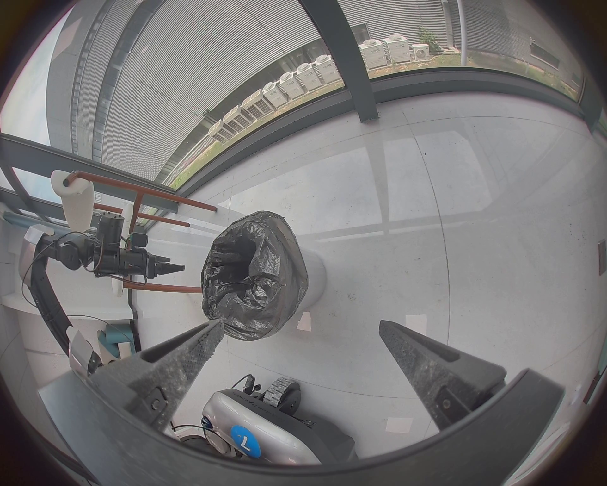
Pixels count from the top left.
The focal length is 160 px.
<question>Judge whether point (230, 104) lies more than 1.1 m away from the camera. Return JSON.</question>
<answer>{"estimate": false}</answer>
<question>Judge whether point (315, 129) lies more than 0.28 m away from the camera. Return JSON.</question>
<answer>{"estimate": true}</answer>
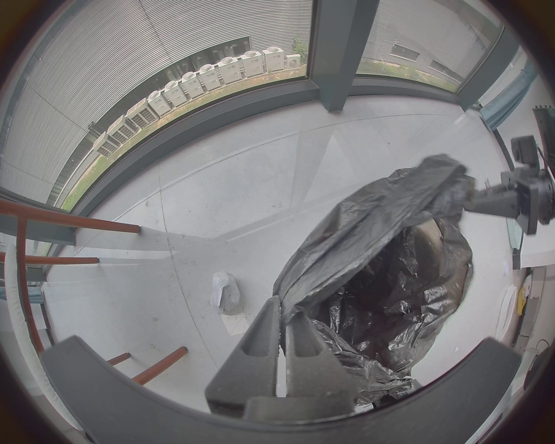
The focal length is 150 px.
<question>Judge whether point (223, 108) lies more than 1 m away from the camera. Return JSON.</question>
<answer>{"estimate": false}</answer>
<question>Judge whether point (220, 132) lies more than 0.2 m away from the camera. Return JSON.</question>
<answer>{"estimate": true}</answer>
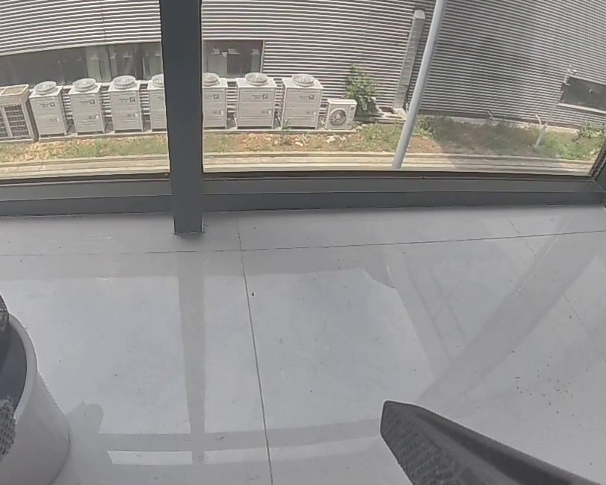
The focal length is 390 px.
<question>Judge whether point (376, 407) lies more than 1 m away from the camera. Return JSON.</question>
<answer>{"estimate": false}</answer>
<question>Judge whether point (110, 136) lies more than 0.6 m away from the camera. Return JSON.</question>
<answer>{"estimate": true}</answer>
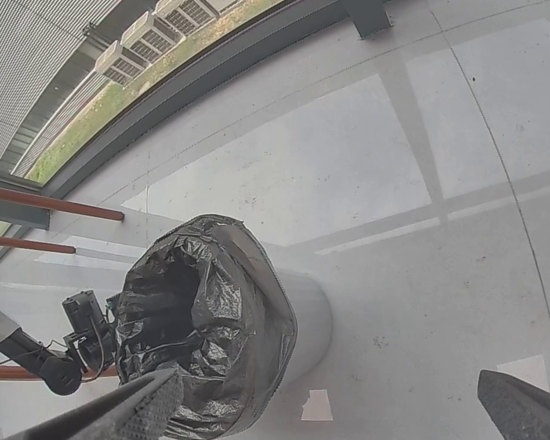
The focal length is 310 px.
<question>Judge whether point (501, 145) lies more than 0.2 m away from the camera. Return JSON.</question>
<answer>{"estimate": true}</answer>
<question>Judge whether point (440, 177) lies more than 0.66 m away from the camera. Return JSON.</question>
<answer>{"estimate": false}</answer>
